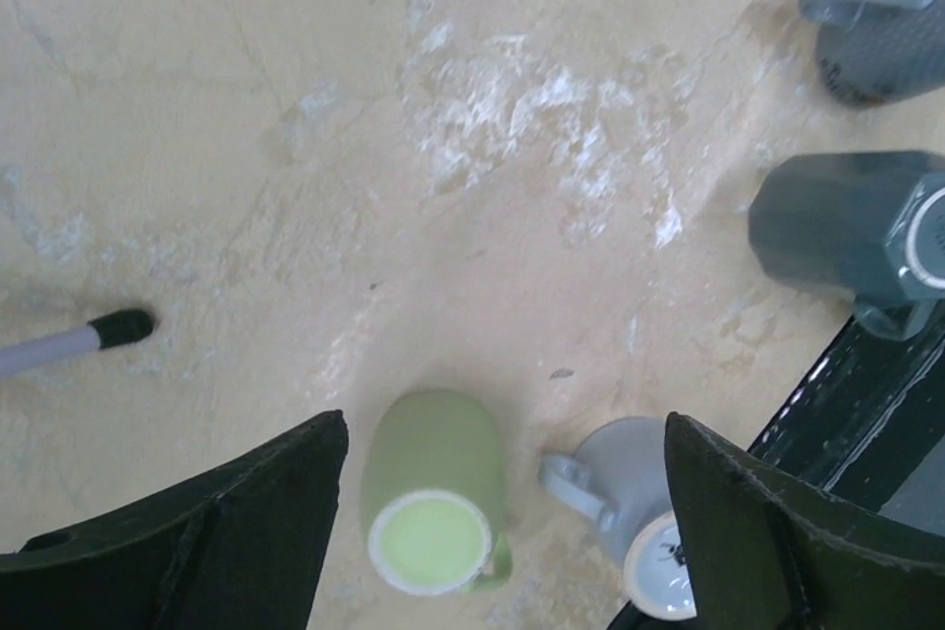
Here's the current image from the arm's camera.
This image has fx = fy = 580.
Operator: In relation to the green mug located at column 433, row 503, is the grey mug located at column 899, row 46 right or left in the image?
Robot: Right
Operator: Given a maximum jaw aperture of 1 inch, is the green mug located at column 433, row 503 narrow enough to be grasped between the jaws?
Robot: No
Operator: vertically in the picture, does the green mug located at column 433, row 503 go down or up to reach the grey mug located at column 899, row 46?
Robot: Up
